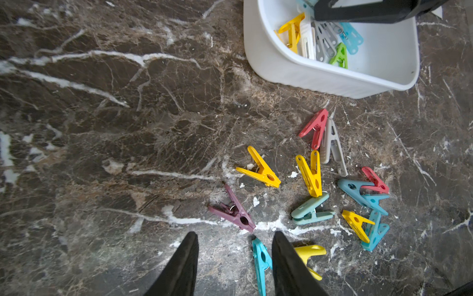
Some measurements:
Suppose the picture is mirrored top-to-bottom. Is the teal clothespin at (x=377, y=230) then to the left or right of the blue clothespin at (x=304, y=215)? right
Panning a tight window horizontally from the teal clothespin at (x=377, y=230) toward the blue clothespin at (x=304, y=215): is that a pan to the left or right? left
If the robot turned its wrist camera as little as possible so that the white storage box at (x=383, y=66) just slipped out of view, would it turn left or right? left
